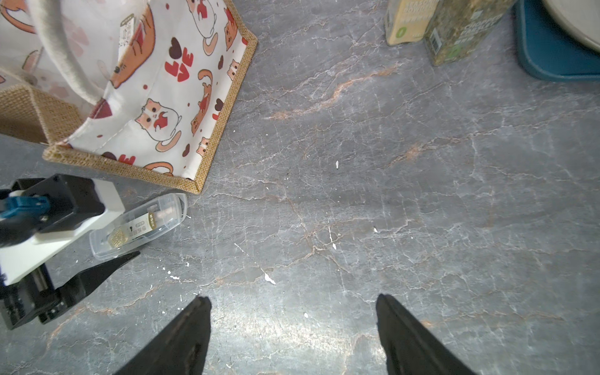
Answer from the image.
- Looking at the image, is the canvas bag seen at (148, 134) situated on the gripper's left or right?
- left
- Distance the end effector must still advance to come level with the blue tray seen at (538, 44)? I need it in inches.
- 7.9 in
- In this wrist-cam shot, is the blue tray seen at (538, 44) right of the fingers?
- yep
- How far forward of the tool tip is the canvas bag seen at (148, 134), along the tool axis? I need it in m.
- 0.126 m
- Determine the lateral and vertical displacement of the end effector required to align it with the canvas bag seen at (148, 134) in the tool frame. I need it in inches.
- 5.2 in to the left; 1.7 in up
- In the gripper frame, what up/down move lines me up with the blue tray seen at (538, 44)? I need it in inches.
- 4.5 in up
